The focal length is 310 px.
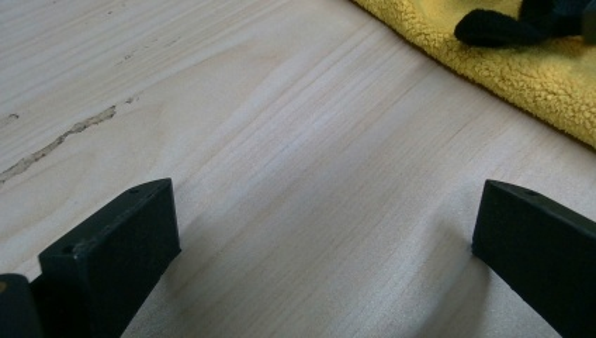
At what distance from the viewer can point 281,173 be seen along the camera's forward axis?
0.11 meters

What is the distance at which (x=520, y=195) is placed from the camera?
0.226ft

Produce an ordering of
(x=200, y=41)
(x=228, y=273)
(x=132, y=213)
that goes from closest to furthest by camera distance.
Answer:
1. (x=132, y=213)
2. (x=228, y=273)
3. (x=200, y=41)

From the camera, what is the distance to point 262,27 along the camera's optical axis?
141 millimetres

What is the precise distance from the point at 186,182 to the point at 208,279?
34 millimetres

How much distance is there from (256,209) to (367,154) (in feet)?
0.14

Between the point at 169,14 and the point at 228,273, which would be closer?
the point at 228,273

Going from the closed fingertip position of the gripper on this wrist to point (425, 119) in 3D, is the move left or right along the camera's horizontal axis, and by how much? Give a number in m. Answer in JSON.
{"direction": "right", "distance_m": 0.039}

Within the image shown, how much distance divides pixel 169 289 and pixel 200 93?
0.07 meters

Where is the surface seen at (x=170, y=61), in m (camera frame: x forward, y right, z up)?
(0.131, -0.054, 0.046)

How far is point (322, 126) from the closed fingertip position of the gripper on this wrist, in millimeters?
23

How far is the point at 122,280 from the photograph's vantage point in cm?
6.2

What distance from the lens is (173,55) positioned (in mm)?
133

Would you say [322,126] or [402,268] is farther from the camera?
[322,126]

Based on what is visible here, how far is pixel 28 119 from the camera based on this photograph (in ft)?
0.39

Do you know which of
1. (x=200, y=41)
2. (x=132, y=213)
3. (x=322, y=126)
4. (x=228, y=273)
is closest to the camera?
(x=132, y=213)

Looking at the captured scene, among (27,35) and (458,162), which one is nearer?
(458,162)

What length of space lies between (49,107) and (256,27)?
0.301 feet

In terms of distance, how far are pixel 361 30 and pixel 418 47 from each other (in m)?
0.03

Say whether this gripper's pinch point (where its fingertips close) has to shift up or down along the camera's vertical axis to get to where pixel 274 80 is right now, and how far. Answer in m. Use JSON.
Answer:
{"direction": "up", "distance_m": 0.043}

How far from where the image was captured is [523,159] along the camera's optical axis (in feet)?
0.36

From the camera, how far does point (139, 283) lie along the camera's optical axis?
0.07 m

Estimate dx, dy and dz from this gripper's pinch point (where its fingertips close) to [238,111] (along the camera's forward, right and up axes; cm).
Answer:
(0.6, -3.3, 2.9)

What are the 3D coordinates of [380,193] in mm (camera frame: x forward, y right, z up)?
(103, 28, -9)

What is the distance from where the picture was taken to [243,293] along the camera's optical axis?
3.50 inches

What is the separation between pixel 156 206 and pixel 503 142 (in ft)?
0.39

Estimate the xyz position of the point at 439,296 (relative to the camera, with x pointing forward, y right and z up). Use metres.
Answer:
(0.088, 0.042, -0.037)
